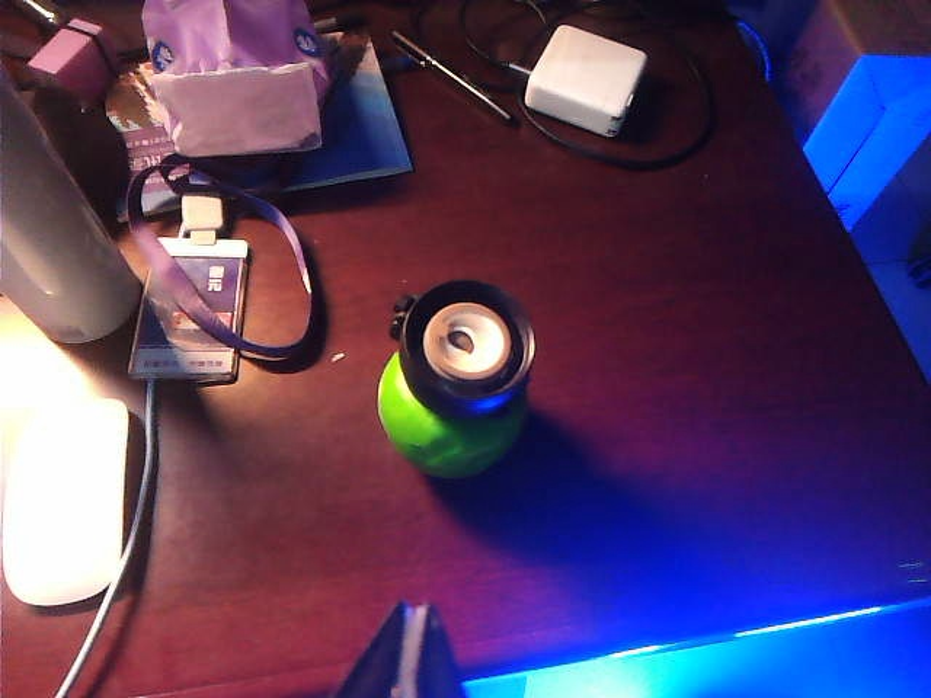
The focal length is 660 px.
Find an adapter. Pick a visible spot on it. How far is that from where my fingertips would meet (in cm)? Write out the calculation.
Where the fingertips would meet: pixel (413, 615), depth ≈ 9.5 cm
Adapter: pixel (584, 80), depth ≈ 51.9 cm
Forward = object depth − fingertip depth = 51.9 − 9.5 = 42.4 cm
Right of the fingertips ≈ 9.2 cm
Down from the fingertips ≈ -25.0 cm
Distance = √(forward² + right² + down²) = √(42.4² + 9.2² + (-25.0)²) = 50.1 cm
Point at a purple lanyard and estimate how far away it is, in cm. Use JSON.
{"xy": [163, 265], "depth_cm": 43.4}
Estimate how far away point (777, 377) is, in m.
0.432
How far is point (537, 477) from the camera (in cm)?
38.9
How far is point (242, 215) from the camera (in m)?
0.471
